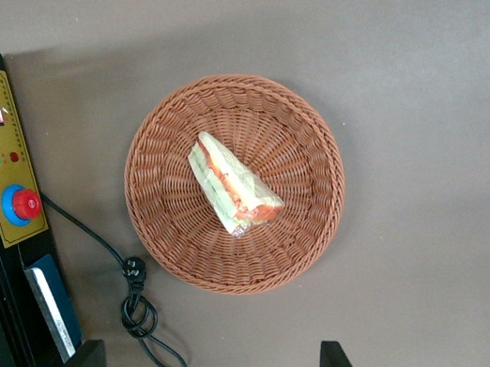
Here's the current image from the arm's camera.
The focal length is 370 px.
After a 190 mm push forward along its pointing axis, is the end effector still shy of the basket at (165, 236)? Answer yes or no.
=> Yes.
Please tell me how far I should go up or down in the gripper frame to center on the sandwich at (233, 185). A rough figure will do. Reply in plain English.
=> The up/down offset of the sandwich at (233, 185) from the tool axis, in the gripper's own frame, is 0.06 m up.
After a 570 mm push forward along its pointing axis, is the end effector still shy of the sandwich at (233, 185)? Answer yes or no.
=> No.
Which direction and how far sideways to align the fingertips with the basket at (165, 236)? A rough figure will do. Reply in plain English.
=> The lateral move that lines the hand up with the basket at (165, 236) is 0.10 m to the left.
